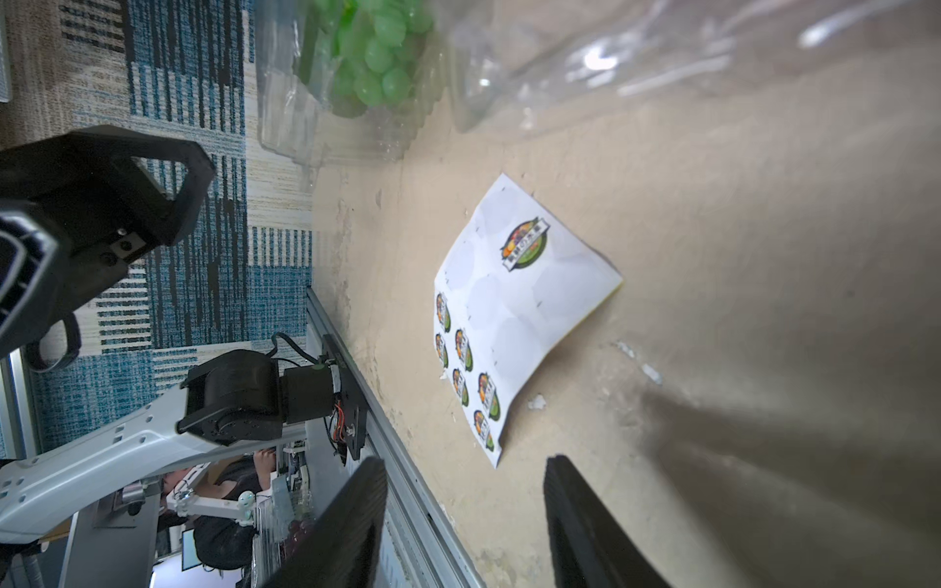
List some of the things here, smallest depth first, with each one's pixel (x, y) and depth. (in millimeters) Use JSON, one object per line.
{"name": "white sticker sheet", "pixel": [515, 281], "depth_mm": 134}
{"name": "green grape bunch", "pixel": [377, 46], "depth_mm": 204}
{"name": "blue patterned carpet", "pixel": [185, 68], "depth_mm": 517}
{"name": "clear plastic container", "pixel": [280, 532], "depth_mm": 627}

